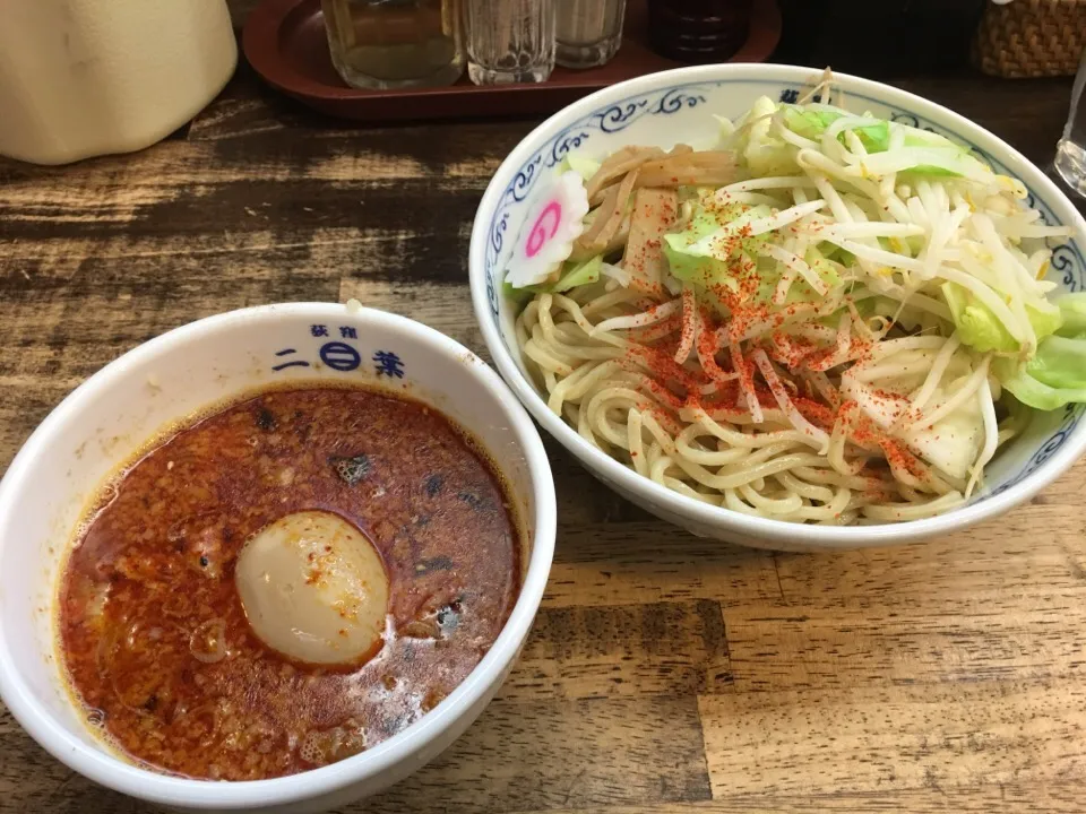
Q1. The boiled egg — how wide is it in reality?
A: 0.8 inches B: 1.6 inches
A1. B

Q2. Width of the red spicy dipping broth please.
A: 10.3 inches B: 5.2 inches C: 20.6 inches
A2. B

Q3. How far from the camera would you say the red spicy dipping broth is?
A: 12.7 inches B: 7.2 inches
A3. A

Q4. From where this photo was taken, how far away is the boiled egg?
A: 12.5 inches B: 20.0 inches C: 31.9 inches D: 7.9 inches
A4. A

